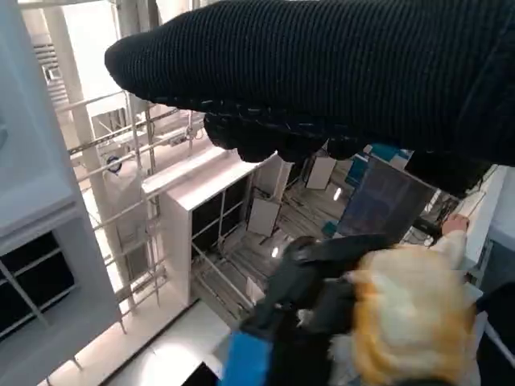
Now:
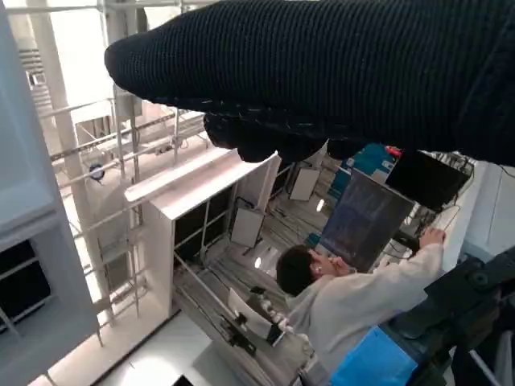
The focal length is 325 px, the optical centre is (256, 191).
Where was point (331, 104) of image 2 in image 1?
on the gripper
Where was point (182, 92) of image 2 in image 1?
on the gripper
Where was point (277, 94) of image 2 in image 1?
on the gripper
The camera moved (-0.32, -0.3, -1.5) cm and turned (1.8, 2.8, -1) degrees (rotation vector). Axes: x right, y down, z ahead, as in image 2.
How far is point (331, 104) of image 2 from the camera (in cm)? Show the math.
Match in image 1: it moves with the camera, so can't triangulate
Depth by eye ≈ 6.3 cm
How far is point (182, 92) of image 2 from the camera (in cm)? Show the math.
Match in image 1: it moves with the camera, so can't triangulate
Depth by eye ≈ 7.9 cm
